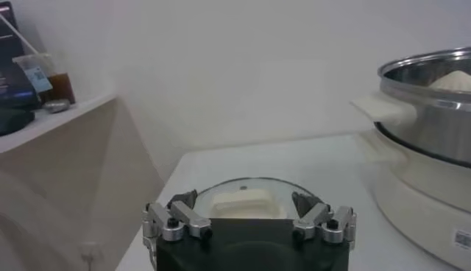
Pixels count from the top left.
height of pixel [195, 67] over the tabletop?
Approx. 231 mm.
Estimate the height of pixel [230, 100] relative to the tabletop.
Approx. 132 mm.
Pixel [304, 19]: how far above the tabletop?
Approx. 297 mm.
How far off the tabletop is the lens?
Approx. 293 mm.
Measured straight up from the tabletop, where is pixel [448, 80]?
Approx. 179 mm.
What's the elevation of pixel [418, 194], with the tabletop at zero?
Approx. 83 mm.
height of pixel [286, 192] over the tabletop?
Approx. 0 mm.
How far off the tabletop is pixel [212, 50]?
Approx. 264 mm.
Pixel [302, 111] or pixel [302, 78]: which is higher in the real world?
Pixel [302, 78].
